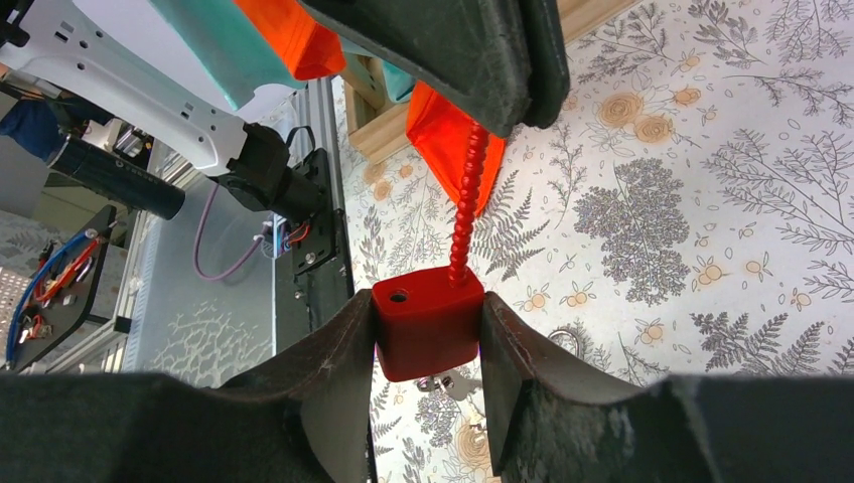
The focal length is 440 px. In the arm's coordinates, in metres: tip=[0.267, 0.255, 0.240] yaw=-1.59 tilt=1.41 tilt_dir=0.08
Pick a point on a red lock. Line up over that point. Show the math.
Red lock: pixel (428, 309)
Spot straight below the gripper: (428, 299)
Gap right in the picture ≈ 0.007 m
Gap up in the picture ≈ -0.010 m
Picture right, in the arm's axes = (cos(yaw), sin(yaw)) = (cos(-1.59), sin(-1.59)) = (-0.019, -1.000)
Picture up, in the arm's axes = (-sin(yaw), cos(yaw)) = (1.000, -0.019)
Move = gap right · picture right + gap up · picture up = 0.007 · (-0.019, -1.000) + (-0.010) · (1.000, -0.019) = (-0.010, -0.007) m
Target = tip + move = (0.267, 0.255) + (-0.010, -0.007) = (0.257, 0.248) m
Length of the move = √((-0.010)² + (-0.007)²) = 0.012 m
Lined up before moving (within 0.02 m)? 0.012 < 0.02, so yes
